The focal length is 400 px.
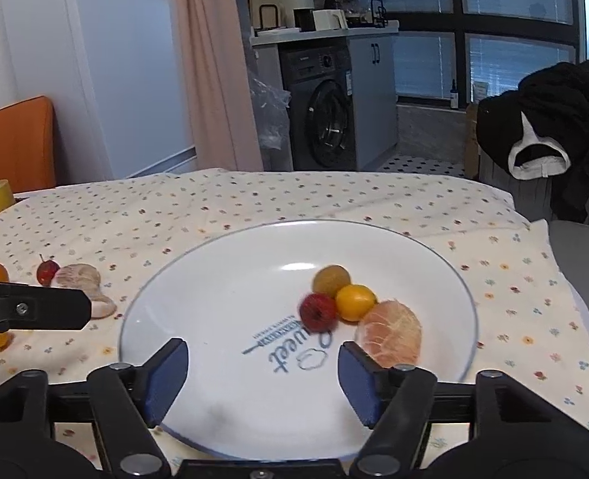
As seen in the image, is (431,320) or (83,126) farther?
(83,126)

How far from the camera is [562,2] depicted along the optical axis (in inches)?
67.57

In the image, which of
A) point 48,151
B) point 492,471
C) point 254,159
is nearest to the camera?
point 492,471

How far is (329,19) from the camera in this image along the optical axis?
5.922ft

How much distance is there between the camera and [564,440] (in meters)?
0.055

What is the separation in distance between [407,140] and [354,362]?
2799 millimetres

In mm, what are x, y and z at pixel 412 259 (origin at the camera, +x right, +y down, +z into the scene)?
(80, 13, 267)

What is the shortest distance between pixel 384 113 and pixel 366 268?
2.386 meters

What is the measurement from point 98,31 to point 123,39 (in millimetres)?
85

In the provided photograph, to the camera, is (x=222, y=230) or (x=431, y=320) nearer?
(x=431, y=320)

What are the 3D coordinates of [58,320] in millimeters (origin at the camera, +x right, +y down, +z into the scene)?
(-101, 35, 150)

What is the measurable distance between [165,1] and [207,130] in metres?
0.449

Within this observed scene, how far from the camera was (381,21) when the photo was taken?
236.2cm

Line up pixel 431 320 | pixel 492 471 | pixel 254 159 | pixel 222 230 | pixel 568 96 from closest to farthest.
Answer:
1. pixel 492 471
2. pixel 431 320
3. pixel 222 230
4. pixel 568 96
5. pixel 254 159

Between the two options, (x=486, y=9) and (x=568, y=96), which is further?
(x=486, y=9)

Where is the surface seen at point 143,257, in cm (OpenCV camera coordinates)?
(-14.0, 1.6, 35.9)

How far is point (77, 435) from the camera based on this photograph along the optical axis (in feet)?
0.569

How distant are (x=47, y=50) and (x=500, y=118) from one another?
4.296 feet

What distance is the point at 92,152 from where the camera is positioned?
1.035m

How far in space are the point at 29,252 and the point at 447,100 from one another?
2.652 m

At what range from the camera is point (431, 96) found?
255.8 centimetres

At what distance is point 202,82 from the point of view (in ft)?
3.951

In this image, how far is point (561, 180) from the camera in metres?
0.905
